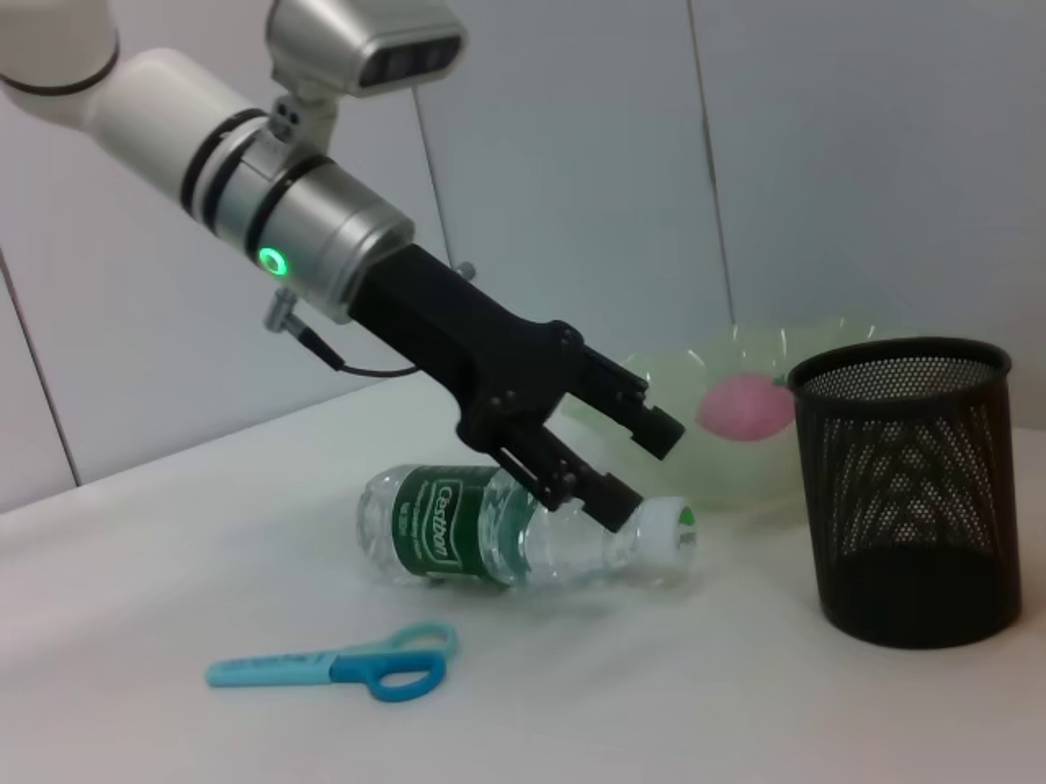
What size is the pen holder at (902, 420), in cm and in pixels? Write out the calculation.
Real size ≈ 12.9 cm
Opposite edges: (898, 341), (913, 647)
Size in the image = √((913 - 898)² + (647 - 341)²) = 306 px
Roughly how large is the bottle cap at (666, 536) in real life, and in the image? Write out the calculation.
Real size ≈ 3.8 cm
Opposite edges: (664, 497), (669, 575)
Size in the image = √((669 - 664)² + (575 - 497)²) = 78 px
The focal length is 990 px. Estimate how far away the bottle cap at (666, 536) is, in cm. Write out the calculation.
Distance from the camera = focal length × real size / size in the image = 990 × 3.8 / 78 = 48.2 cm
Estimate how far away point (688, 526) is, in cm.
46.5
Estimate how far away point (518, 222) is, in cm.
92.8
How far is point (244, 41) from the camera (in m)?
0.900
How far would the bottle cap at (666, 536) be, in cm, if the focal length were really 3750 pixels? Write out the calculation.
Distance from the camera = focal length × real size / size in the image = 3750 × 3.8 / 78 = 182.7 cm
